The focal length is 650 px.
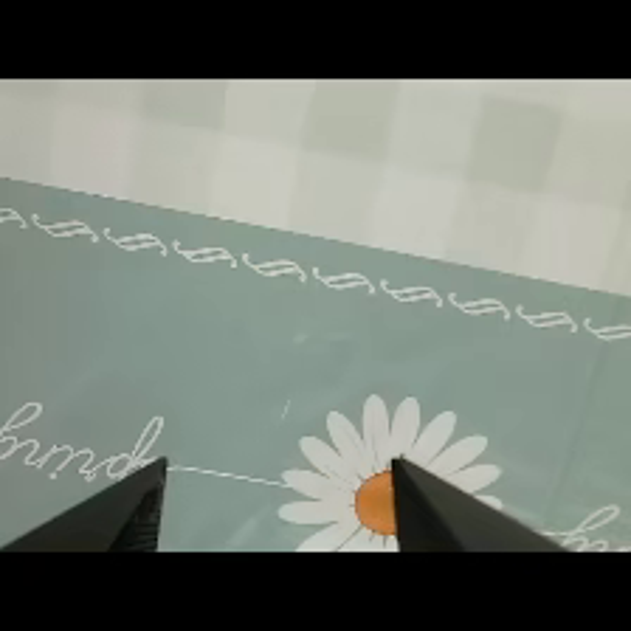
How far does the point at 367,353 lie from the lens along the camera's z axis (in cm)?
34.2

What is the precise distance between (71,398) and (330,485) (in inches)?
5.87

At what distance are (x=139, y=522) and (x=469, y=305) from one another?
9.00 inches

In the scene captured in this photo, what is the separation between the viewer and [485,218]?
1.070 ft

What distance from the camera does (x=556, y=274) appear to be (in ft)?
1.090

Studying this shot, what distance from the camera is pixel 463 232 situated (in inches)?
12.90

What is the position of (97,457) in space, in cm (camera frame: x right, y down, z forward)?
(-9.7, 5.8, 35.5)

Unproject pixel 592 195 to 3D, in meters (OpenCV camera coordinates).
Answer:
(0.159, -0.078, 0.323)

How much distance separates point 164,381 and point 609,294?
0.775 feet

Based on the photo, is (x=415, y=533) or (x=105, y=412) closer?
(x=415, y=533)

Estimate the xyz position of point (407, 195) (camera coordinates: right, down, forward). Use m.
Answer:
(0.067, -0.078, 0.324)

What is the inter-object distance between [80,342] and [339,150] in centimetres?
16.6

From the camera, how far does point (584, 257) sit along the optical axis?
1.082 feet

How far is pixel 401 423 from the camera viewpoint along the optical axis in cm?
35.0

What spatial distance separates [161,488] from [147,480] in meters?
0.013

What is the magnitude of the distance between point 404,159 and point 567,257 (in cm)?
9.8

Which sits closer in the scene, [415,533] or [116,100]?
[415,533]

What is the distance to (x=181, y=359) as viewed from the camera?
13.52 inches

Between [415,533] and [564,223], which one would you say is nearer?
[415,533]

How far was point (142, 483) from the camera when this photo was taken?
6.76 inches

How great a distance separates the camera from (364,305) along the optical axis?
0.336 meters
